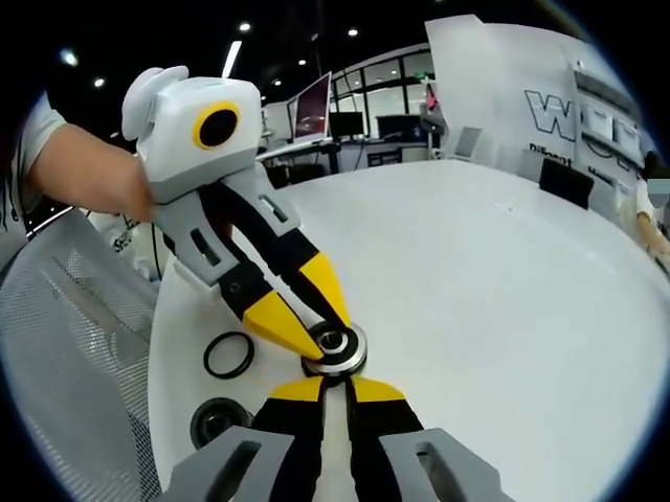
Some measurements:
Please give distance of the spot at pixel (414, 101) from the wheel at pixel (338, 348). 380.7 centimetres
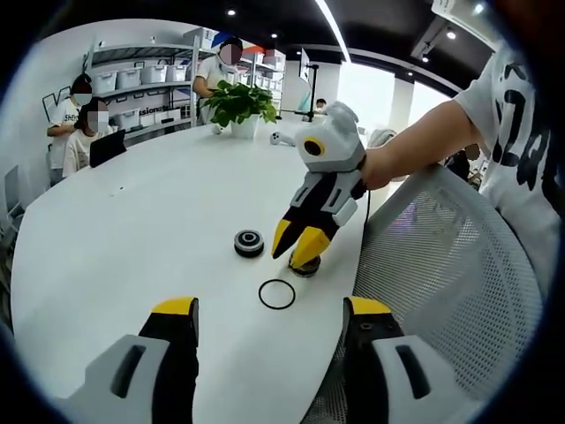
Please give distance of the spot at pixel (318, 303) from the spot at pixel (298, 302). 2.4 centimetres
